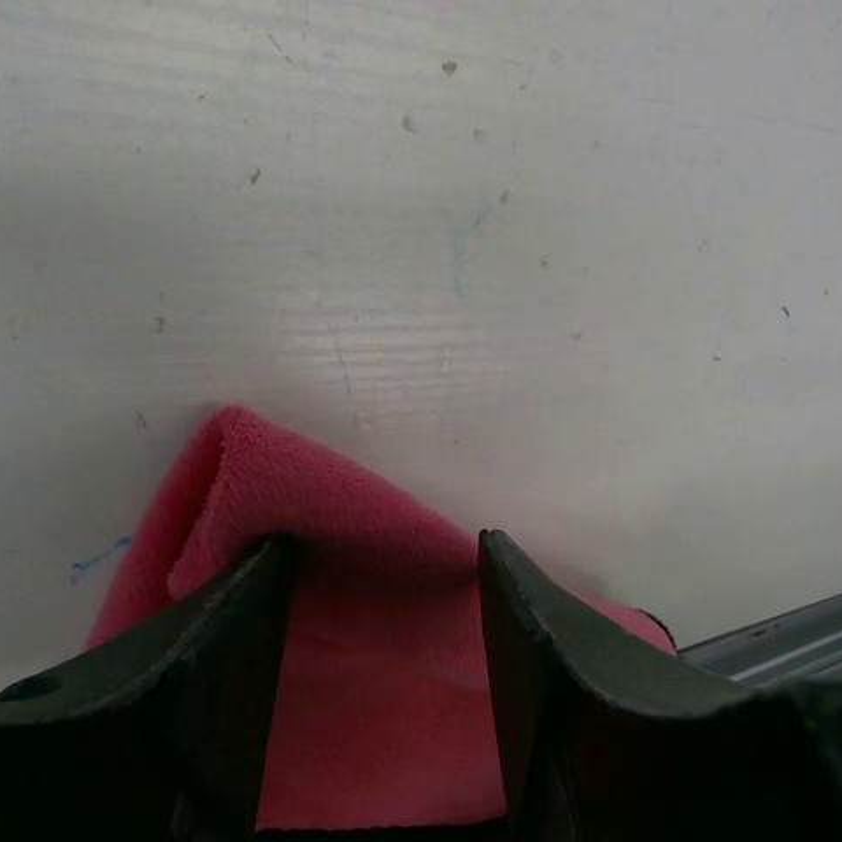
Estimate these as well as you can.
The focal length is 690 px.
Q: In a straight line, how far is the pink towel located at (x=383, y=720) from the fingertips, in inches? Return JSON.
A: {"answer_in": 2.5}
